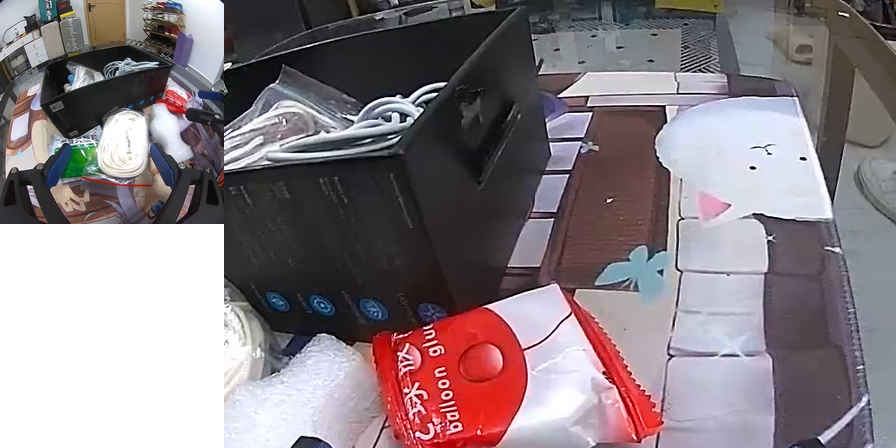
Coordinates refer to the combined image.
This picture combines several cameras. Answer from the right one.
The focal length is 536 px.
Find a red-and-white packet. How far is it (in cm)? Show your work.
Position in the image: (509, 390)
Endpoints: (392, 430), (617, 349)
Size in the image = √((617 − 392)² + (430 − 349)²) = 239 px
Real size ≈ 6.4 cm
Distance from the camera = focal length × real size ÷ size in the image = 536 × 6.4 ÷ 239 = 14.4 cm
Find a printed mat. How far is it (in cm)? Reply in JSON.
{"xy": [727, 234], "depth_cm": 19.3}
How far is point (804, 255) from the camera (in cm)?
18.0
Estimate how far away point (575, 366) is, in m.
0.134
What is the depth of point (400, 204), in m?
0.128
